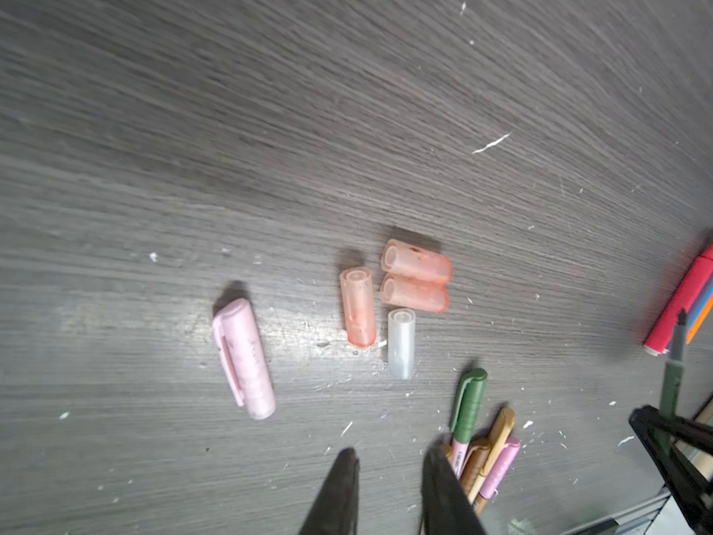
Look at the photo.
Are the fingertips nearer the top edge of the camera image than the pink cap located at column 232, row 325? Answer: No.
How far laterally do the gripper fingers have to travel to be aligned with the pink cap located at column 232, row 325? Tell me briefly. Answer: About 63 mm to the left.
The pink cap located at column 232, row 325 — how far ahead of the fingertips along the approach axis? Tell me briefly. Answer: 55 mm.
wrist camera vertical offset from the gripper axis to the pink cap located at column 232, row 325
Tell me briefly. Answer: 10 mm up relative to the gripper axis.
